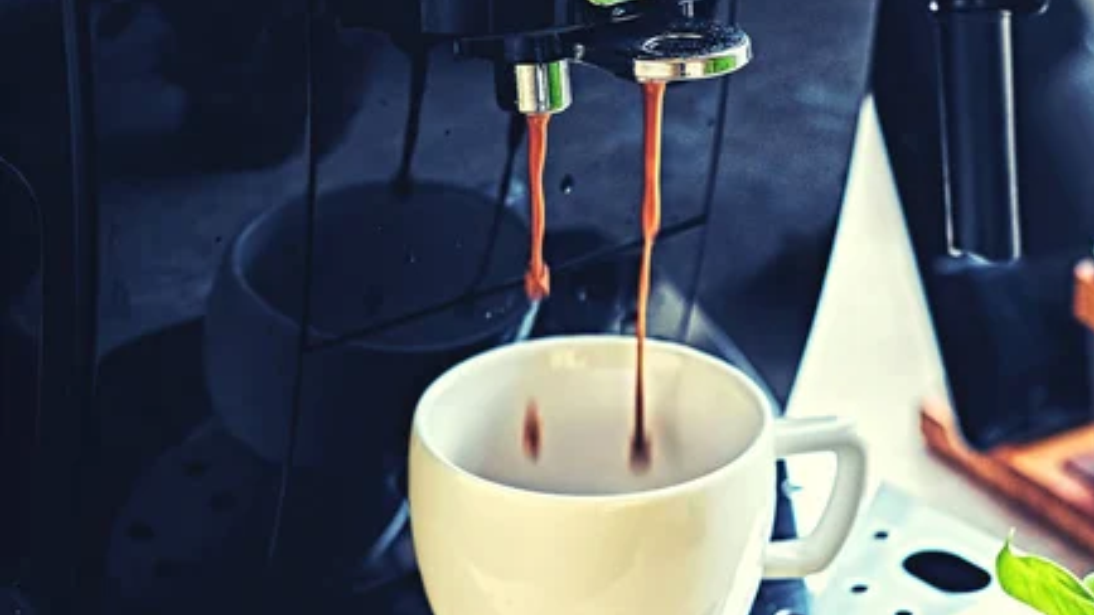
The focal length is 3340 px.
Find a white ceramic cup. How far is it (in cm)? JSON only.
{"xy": [601, 528], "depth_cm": 80.7}
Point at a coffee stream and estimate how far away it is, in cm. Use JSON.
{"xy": [646, 243], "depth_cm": 83.9}
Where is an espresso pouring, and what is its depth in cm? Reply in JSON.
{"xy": [646, 248], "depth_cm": 84.0}
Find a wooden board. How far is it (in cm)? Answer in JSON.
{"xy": [1092, 500], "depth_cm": 102.0}
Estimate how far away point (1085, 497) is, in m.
1.022
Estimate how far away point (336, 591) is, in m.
0.902
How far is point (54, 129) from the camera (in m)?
0.779
